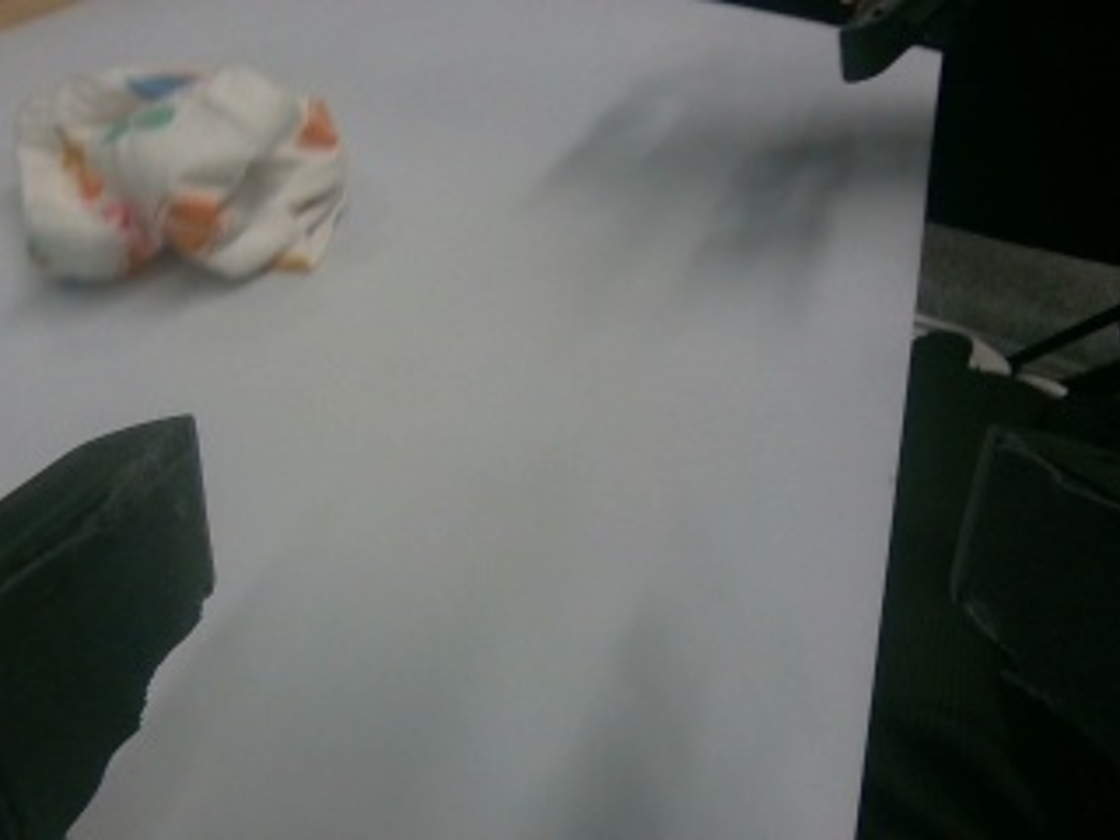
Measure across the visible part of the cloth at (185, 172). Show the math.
Physical size ≈ 12.5 cm
Endpoints: (19, 177), (345, 169)
Size in the image = sqrt((345 - 19)^2 + (177 - 169)^2) = 326 px
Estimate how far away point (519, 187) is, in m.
0.34
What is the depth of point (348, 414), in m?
0.24
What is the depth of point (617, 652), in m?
0.19
